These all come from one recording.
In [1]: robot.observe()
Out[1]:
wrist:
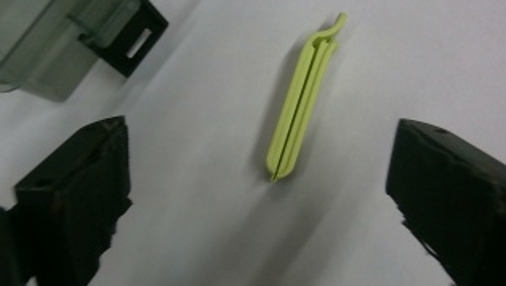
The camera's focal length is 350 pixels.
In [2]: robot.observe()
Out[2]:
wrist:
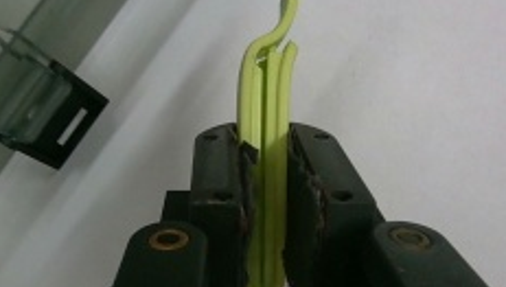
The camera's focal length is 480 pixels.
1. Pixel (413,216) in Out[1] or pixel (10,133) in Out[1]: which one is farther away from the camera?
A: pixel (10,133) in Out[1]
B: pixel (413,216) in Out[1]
A
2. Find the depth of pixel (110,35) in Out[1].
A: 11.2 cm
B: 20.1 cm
A
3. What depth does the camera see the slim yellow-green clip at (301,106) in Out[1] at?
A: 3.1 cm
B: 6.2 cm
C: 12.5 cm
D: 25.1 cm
C
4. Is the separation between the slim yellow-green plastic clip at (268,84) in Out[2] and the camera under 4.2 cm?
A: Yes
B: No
B
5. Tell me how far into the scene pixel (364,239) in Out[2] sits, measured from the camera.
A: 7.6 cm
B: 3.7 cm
A
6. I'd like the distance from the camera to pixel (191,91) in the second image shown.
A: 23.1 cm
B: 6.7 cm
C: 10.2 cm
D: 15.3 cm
D
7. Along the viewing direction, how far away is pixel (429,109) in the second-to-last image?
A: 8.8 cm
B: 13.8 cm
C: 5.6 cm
B
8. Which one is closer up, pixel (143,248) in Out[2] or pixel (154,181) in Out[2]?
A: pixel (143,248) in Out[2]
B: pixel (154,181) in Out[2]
A
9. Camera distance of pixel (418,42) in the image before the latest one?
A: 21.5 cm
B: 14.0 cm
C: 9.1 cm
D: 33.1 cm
B
